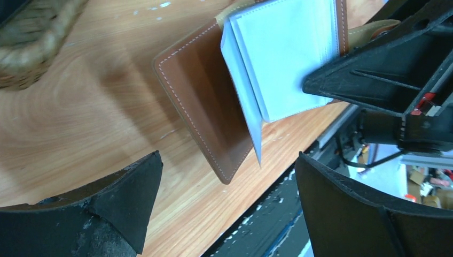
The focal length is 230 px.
**How far in the gripper's pointing direction does the brown cover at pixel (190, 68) lie beyond the fingertips? Tell me briefly.**
2.9 centimetres forward.

**sideways offset the basket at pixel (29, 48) vs gripper
Tell me briefly.**
Looks like 7.0 centimetres to the left.

**How should I move, left or right, to get my gripper in line with the brown cover? Tell me briefly.**
Left.

